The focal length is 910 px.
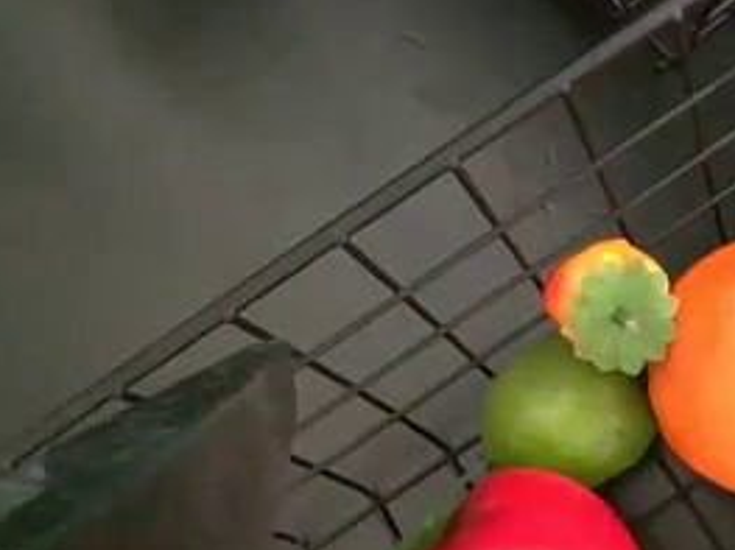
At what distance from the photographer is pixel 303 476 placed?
31.9cm

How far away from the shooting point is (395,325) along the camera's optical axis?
0.322 meters

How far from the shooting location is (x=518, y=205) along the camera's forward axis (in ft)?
1.036

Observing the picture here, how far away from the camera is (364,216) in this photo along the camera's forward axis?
7.73 inches

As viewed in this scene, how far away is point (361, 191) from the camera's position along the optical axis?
337mm

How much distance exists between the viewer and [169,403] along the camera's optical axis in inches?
3.64

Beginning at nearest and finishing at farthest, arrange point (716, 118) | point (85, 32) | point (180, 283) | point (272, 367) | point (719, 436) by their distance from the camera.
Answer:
1. point (272, 367)
2. point (719, 436)
3. point (716, 118)
4. point (180, 283)
5. point (85, 32)

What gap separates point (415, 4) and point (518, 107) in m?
0.173

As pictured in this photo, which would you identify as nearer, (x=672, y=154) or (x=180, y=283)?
(x=672, y=154)

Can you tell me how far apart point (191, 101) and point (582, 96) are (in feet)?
0.507

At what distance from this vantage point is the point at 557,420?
25.0 cm

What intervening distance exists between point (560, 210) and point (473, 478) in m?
0.095

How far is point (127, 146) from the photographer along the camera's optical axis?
377 mm

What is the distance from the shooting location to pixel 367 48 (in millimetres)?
350

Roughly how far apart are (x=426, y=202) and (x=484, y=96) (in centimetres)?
4.5

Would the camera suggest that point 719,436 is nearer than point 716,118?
Yes

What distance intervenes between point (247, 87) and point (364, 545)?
0.581 feet

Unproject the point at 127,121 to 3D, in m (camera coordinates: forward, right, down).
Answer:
(0.380, -0.093, -0.062)

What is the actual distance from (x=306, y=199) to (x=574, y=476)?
148 mm

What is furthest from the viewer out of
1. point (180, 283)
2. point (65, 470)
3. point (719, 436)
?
point (180, 283)

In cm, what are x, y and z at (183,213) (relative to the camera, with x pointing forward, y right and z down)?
(36.1, -6.8, -2.4)

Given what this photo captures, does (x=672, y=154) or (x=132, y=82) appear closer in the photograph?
(x=672, y=154)

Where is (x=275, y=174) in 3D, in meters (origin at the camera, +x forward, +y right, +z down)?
(0.351, -0.033, -0.038)
